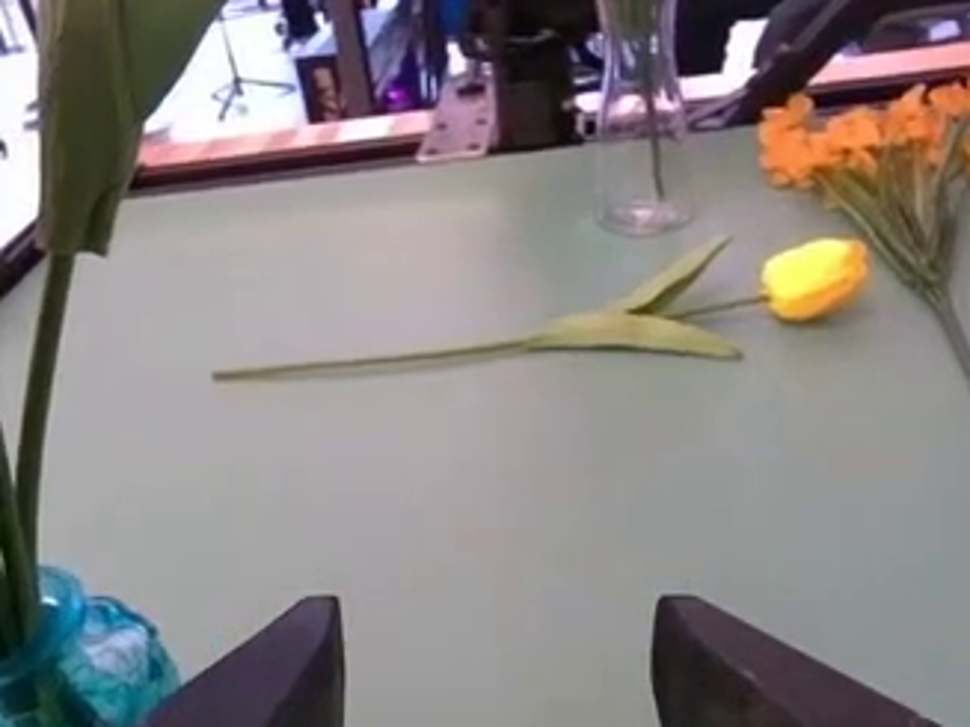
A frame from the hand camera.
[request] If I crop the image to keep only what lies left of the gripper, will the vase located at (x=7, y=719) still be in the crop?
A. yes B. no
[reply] A.
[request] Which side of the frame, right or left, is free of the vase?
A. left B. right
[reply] B.
